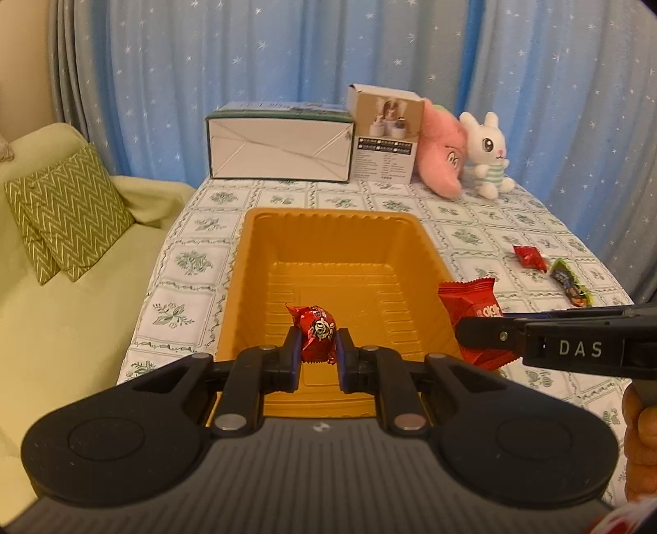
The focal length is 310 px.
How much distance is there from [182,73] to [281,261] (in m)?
0.85

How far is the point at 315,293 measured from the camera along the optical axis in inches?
13.77

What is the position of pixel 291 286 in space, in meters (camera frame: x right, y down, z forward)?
(-0.033, 0.030, 0.355)

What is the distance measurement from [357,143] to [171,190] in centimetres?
68.4

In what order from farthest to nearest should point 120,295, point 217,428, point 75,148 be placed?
1. point 75,148
2. point 120,295
3. point 217,428

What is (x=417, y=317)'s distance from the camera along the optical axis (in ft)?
1.04

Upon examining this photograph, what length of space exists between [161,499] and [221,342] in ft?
0.60

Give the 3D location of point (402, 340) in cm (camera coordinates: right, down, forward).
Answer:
(8.5, 8.3, 30.3)

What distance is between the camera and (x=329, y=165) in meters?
0.56

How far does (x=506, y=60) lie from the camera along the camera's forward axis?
0.57m

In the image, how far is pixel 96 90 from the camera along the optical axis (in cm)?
82.2

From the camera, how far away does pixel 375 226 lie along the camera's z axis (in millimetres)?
375

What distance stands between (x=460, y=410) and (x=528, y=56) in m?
0.92

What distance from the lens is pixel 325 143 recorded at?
53.3cm

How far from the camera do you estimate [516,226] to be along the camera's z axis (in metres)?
0.51

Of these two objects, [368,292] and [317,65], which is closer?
[368,292]

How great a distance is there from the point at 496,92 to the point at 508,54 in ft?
0.39

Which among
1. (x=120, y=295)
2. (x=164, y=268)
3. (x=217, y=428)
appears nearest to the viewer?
(x=217, y=428)

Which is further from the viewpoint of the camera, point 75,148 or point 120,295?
point 75,148

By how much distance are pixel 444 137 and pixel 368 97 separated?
18.4cm

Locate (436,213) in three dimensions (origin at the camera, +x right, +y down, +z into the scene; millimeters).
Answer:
(206, -82, 515)

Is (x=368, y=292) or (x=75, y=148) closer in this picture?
(x=368, y=292)

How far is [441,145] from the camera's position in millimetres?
570
